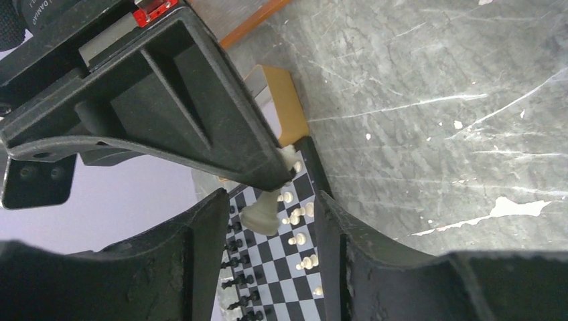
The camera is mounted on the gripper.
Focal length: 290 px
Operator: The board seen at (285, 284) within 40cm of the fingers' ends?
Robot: Yes
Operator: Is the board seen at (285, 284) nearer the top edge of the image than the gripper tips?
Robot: No
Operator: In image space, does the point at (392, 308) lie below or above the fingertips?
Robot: Below
